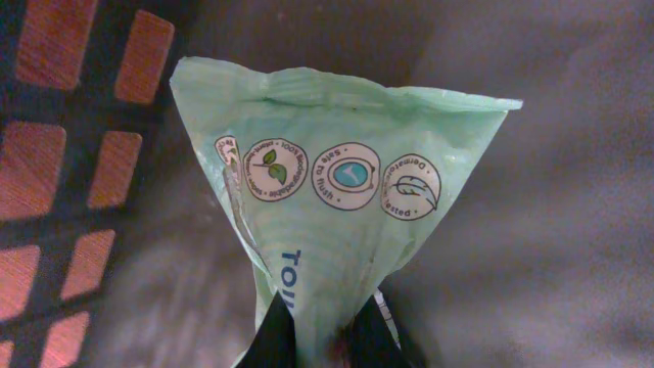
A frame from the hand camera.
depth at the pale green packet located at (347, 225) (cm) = 7.8
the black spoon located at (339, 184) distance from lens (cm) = Not in frame
